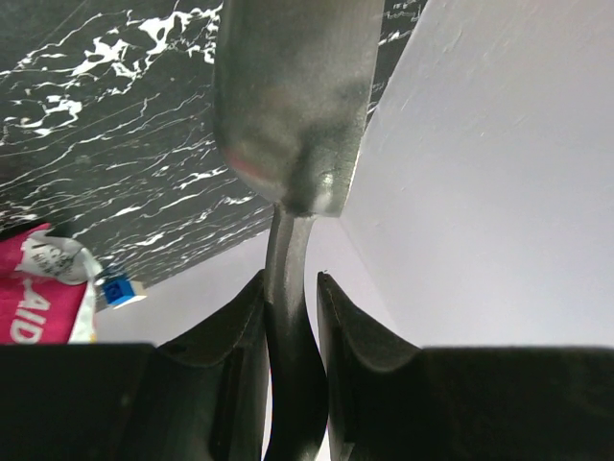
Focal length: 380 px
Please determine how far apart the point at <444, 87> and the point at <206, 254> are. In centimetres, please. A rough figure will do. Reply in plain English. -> Straight line: 55 cm.
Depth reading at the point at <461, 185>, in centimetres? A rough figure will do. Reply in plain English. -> 43 cm or so.
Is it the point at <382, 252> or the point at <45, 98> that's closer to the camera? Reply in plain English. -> The point at <45, 98> is in front.
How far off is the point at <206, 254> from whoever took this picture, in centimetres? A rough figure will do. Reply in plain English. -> Maybe 77 cm.
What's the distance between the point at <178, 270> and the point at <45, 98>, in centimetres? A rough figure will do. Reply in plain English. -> Best guess: 57 cm.
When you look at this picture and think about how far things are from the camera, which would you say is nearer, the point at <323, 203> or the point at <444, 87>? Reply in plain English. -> The point at <323, 203> is nearer.
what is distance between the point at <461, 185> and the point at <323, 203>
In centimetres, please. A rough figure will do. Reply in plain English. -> That's roughly 39 cm.
